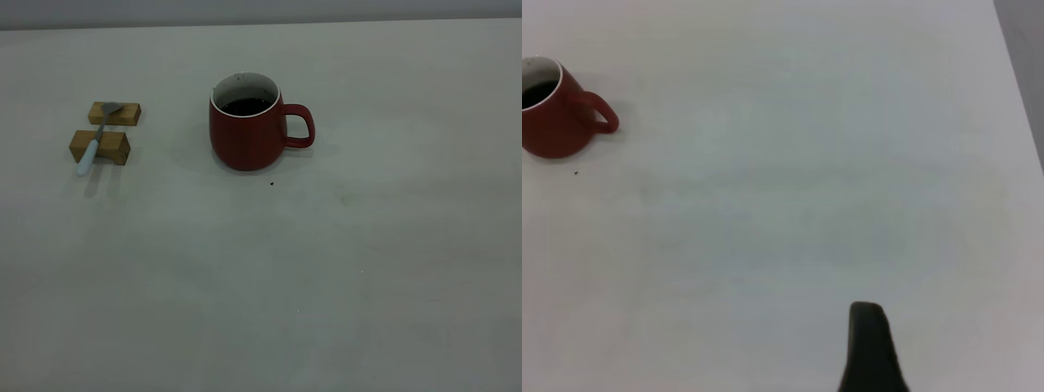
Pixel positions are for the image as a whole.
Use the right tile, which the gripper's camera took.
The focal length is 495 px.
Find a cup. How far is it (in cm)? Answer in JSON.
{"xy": [550, 122], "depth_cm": 52.8}
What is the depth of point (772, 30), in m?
0.662
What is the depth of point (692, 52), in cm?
64.7
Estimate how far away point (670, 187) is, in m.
0.551
